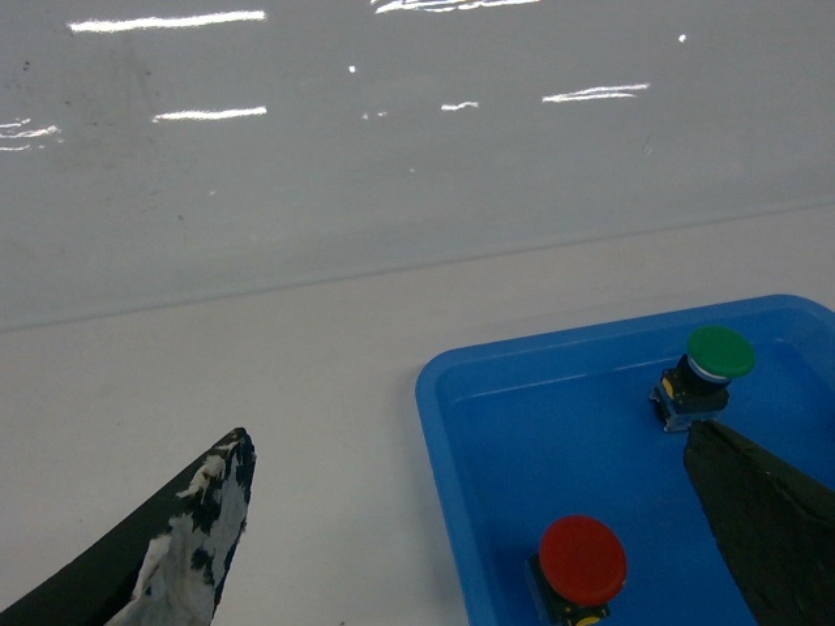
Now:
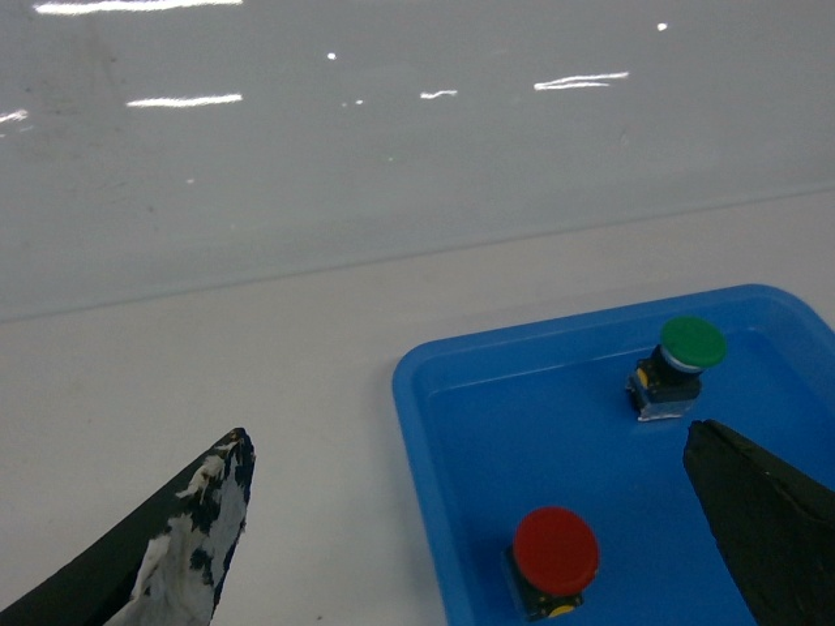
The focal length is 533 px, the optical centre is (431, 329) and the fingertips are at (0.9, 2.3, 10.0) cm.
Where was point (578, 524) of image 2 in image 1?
[606, 534]
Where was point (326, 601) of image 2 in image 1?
[348, 608]
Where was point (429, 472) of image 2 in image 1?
[454, 479]
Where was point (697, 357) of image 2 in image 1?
[724, 368]
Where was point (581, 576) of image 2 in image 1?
[608, 587]
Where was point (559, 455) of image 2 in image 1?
[583, 465]
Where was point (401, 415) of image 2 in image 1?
[425, 422]
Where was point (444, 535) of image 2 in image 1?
[467, 543]
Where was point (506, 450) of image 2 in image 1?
[531, 458]
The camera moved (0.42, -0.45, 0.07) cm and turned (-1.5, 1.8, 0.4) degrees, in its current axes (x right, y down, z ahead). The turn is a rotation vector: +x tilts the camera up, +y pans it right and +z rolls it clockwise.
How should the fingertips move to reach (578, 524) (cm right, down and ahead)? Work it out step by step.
Same point in image 1: (606, 534)
Lens distortion: small
Corrected for the turn = (606, 534) rotated by (1.5, -1.8, -0.4) degrees = (587, 515)
Disparity in x = 587 - 578 = 9 px, too small to triangulate
Depth by eye ≈ 24.2 cm
Right of the camera = (x - centre x) × depth / focal length = (578 - 431) × 24.2 / 533 = 6.7 cm
Down from the camera = (y - centre y) × depth / focal length = (524 - 329) × 24.2 / 533 = 8.9 cm
Offset = (right, down, depth) - fingertips = (6.7, 8.9, 24.2) - (0.9, 2.3, 10.0) = (5.8, 6.6, 14.2) cm
Would closing now pinch that exact spot? no
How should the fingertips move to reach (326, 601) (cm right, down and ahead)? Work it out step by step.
Same point in image 1: (348, 608)
Lens distortion: small
Corrected for the turn = (348, 608) rotated by (1.5, -1.8, -0.4) degrees = (334, 592)
Disparity in y = 592 - 601 = -9 px, too small to triangulate
Depth by eye ≈ 29.1 cm
Right of the camera = (x - centre x) × depth / focal length = (326 - 431) × 29.1 / 533 = -5.7 cm
Down from the camera = (y - centre y) × depth / focal length = (601 - 329) × 29.1 / 533 = 14.9 cm
Offset = (right, down, depth) - fingertips = (-5.7, 14.9, 29.1) - (0.9, 2.3, 10.0) = (-6.6, 12.6, 19.1) cm
Would closing now pinch that exact spot? no
